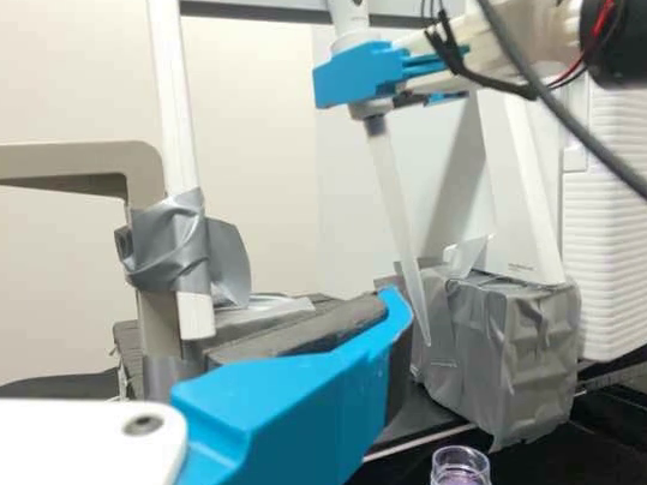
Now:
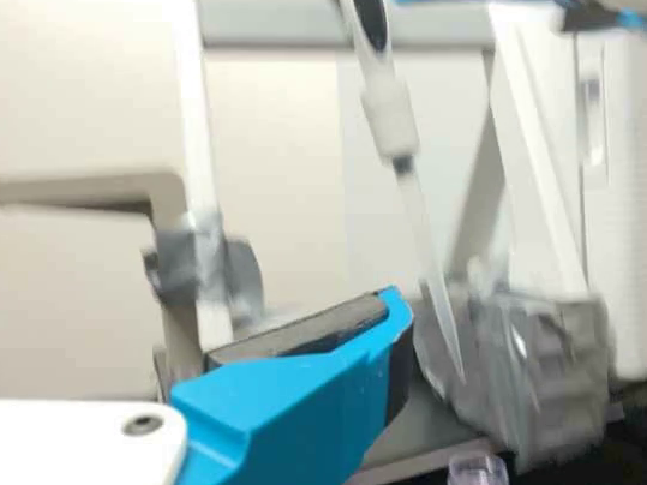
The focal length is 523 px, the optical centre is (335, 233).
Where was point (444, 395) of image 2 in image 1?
[417, 375]
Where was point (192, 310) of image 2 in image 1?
[171, 296]
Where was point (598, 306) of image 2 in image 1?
[573, 292]
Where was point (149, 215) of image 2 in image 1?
[121, 191]
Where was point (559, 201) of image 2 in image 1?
[541, 186]
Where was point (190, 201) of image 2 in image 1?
[168, 176]
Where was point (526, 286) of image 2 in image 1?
[503, 269]
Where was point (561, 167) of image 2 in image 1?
[543, 151]
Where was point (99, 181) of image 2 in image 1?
[66, 154]
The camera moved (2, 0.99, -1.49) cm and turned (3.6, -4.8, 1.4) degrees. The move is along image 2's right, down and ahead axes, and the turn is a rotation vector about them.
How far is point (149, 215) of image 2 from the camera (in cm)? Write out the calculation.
Match in image 1: (121, 191)
Lens distortion: small
Without the rotation = (121, 191) rotated by (-3.6, 4.8, -1.4) degrees = (171, 229)
Parallax in x = 171 − 149 = 22 px
Pixels from centre = 171 − 335 = -164 px
Depth = (focal length × move right − pixels from centre × move ahead) / parallax = (523 × 2 − (-164) × (-1.49)) / 22 = (1046 − 244.36) / 22 = 801.64 / 22 = 36.4 cm
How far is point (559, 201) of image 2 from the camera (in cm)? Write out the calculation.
Match in image 1: (541, 186)
Lens distortion: small
Without the rotation = (541, 186) rotated by (-3.6, 4.8, -1.4) degrees = (592, 212)
Parallax in x = 592 − 559 = 33 px
Pixels from centre = 592 − 335 = 257 px
Depth = (focal length × move right − pixels from centre × move ahead) / parallax = (523 × 2 − 257 × (-1.49)) / 33 = (1046 − (-382.93)) / 33 = 1428.93 / 33 = 43.3 cm
